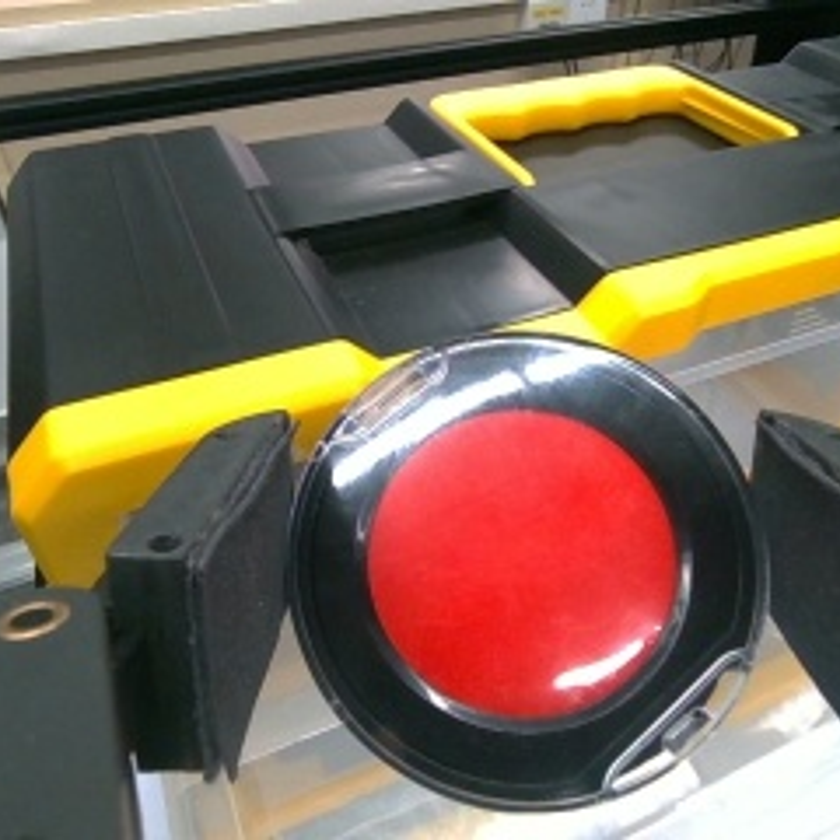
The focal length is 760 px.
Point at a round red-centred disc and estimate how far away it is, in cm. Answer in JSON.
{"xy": [519, 533], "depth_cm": 8.4}
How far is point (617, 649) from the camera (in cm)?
8.1
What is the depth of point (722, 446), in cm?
8.7
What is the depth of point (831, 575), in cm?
8.2
